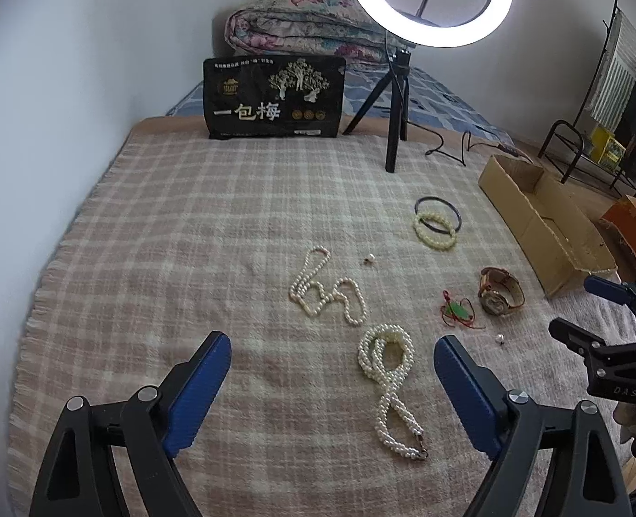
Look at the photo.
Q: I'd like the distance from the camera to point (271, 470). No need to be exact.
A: Approx. 16 centimeters
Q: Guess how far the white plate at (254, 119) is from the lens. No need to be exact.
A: Not in view
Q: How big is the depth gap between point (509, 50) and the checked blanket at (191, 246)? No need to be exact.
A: Approx. 86 centimeters
